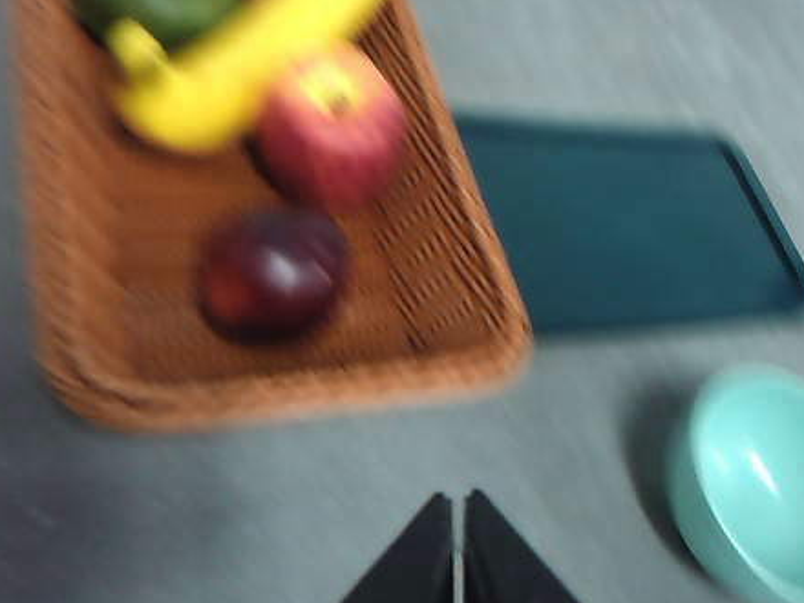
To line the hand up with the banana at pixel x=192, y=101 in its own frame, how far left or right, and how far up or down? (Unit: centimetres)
11.7 cm to the left, then 3.2 cm up
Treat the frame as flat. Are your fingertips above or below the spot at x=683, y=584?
above
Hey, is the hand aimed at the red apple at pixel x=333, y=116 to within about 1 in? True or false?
false
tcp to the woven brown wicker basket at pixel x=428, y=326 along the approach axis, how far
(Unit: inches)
10.7 in
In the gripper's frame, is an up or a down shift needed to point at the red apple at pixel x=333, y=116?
up
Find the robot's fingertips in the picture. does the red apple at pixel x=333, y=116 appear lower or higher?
higher
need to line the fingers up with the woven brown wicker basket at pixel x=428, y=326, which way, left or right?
left
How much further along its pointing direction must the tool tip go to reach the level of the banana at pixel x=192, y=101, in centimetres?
26.8 cm
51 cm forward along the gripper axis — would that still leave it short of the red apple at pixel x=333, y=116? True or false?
false
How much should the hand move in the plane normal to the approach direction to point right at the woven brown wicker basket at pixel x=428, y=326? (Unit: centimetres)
1.6 cm to the left, then 7.5 cm down
